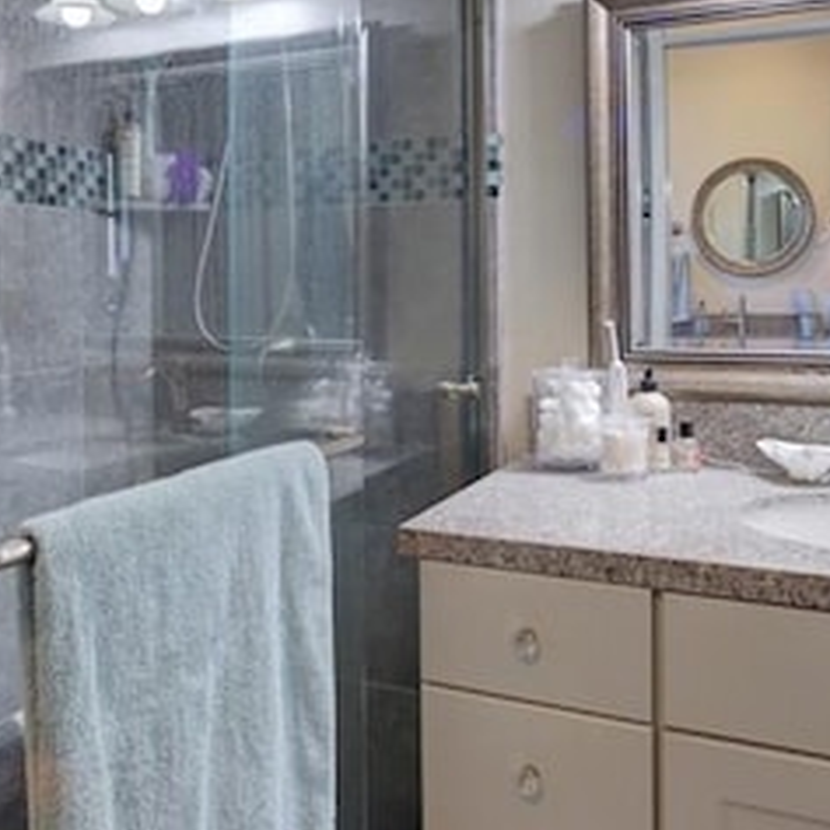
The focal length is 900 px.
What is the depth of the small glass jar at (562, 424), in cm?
161.4
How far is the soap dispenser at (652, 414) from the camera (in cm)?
156.5
